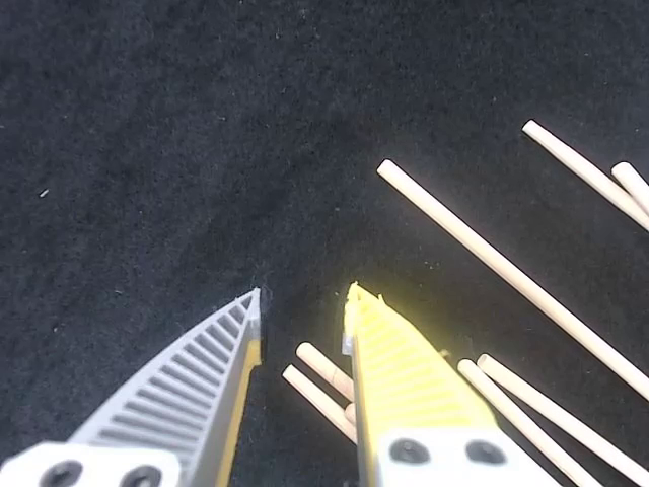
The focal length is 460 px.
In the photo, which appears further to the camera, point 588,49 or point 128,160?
point 588,49

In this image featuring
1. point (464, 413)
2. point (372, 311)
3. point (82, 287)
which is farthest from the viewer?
point (82, 287)

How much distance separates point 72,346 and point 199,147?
0.07 meters

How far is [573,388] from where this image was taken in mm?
157

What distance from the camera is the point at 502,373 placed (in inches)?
6.13

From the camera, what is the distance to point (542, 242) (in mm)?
163

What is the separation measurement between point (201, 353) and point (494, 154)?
0.406 ft

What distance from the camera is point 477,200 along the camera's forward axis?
16.3cm

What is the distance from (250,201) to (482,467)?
0.11 m

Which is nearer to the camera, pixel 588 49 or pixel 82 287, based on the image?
pixel 82 287

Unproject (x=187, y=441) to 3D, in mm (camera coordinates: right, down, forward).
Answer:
(-20, 33, 75)

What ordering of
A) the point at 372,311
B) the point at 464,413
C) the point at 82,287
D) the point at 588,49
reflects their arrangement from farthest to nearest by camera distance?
the point at 588,49 → the point at 82,287 → the point at 372,311 → the point at 464,413

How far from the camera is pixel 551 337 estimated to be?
159 millimetres

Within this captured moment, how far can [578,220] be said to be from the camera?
16.5 centimetres

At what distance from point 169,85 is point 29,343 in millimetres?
95

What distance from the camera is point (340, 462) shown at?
0.15 metres

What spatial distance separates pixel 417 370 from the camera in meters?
0.10

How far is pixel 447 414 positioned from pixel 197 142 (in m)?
0.12

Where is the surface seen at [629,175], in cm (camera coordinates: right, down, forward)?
(11.4, -2.2, 16.6)

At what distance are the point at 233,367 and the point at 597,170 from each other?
148mm

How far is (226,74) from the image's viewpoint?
162 mm

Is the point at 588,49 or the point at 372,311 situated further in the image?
the point at 588,49

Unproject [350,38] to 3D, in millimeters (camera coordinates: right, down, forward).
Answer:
(14, -72, 168)
